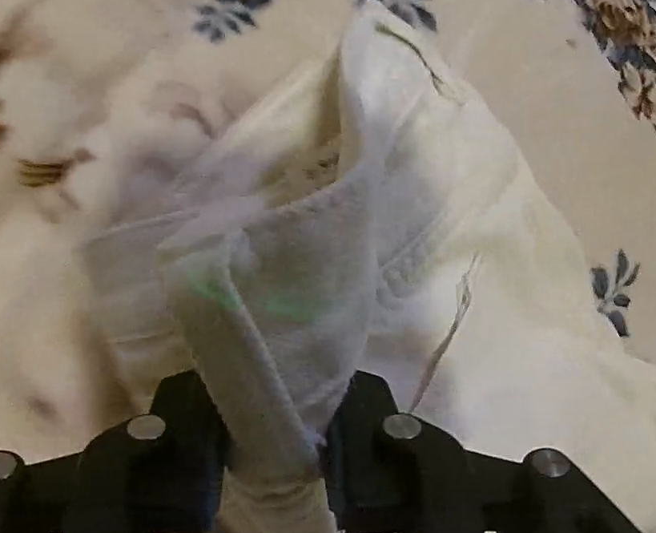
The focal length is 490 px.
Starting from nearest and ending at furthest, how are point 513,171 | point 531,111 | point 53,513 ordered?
point 53,513 → point 513,171 → point 531,111

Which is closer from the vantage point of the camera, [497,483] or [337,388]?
[497,483]

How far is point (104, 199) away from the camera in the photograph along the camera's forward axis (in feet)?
0.551

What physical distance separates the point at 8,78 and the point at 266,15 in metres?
0.119

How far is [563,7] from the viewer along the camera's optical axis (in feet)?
1.006

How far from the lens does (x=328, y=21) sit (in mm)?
218

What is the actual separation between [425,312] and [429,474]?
100mm

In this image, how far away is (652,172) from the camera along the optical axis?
0.332 meters

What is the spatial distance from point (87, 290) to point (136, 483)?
0.112 m

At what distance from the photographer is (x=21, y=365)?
15.0 cm

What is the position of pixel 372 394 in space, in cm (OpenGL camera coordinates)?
(0.9, -2.6, -9.9)

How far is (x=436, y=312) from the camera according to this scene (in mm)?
172

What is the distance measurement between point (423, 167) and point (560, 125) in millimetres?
176

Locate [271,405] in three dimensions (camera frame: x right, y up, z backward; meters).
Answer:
(-0.010, -0.026, -0.090)

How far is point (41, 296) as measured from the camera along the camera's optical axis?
15.6 cm

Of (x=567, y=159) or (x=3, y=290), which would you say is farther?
(x=567, y=159)

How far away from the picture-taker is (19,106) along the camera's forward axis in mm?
155

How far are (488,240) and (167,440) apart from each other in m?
0.139

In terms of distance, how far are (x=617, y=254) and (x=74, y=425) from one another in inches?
12.94

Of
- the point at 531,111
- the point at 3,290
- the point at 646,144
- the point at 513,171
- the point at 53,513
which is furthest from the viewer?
the point at 646,144

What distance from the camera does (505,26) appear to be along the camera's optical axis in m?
0.275

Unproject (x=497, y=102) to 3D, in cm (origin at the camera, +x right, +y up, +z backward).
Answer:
(10.0, 9.1, -26.2)
